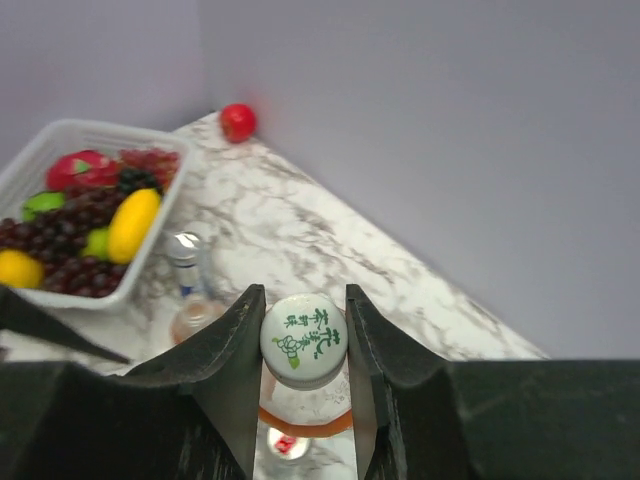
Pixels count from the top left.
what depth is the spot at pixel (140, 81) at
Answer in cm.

It's roughly 78.3cm from the lens.

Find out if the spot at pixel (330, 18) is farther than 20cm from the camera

Yes.

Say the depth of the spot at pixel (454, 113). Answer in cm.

It's 52.5cm away.

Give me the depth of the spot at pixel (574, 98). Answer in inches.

About 16.4in from the camera.

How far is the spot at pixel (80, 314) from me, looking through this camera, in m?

0.590m.

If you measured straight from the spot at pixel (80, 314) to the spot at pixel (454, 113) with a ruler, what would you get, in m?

0.617m

